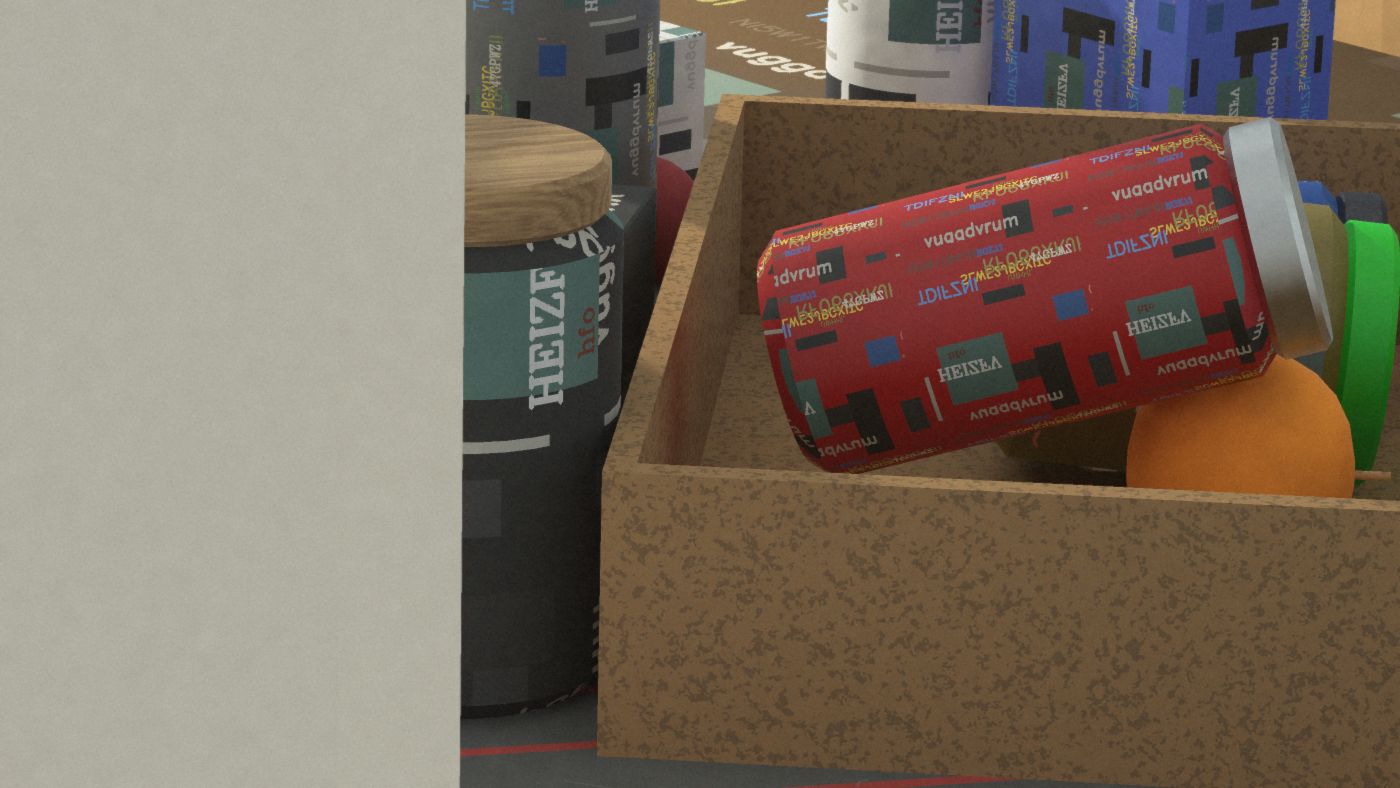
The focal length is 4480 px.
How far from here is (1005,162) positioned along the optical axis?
4.748ft

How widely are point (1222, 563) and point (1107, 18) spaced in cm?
42.5

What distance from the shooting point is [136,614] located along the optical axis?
618 millimetres

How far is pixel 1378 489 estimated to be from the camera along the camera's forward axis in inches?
51.88

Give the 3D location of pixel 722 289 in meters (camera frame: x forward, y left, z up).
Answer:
(1.386, -0.007, 0.032)

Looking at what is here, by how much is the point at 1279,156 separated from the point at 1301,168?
277mm

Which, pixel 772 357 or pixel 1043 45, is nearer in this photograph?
pixel 772 357

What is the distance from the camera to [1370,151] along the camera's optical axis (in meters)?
1.44

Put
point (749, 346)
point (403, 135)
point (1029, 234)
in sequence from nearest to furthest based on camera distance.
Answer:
1. point (403, 135)
2. point (1029, 234)
3. point (749, 346)

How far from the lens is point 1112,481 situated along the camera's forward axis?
1.32 meters

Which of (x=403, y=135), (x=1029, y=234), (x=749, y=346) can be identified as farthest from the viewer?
(x=749, y=346)

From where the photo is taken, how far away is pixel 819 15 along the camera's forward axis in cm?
189.5

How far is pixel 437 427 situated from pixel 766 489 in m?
0.51

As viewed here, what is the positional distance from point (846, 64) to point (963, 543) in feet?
1.57

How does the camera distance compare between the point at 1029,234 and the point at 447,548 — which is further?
the point at 1029,234

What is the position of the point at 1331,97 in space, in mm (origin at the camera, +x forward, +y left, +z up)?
(1781, -251, 118)

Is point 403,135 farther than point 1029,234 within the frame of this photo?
No

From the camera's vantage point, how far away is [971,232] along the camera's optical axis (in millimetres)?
1177

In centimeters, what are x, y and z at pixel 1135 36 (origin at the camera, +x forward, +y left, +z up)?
(147.3, -14.3, 11.7)

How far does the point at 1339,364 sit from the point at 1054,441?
8.4cm

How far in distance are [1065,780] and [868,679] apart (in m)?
0.06

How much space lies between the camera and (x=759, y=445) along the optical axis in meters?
1.34

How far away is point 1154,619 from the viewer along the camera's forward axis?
1096mm
